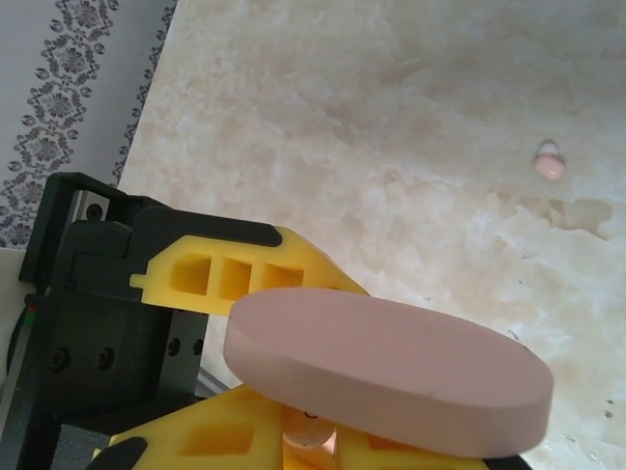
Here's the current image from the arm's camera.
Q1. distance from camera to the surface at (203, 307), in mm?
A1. 104 millimetres

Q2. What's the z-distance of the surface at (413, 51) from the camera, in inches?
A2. 14.6 inches

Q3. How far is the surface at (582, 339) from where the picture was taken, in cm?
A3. 28.8 centimetres

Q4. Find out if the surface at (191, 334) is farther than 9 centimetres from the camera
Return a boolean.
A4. true

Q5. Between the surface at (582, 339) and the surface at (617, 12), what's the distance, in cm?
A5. 23.7 centimetres

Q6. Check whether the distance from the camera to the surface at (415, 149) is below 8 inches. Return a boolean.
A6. false

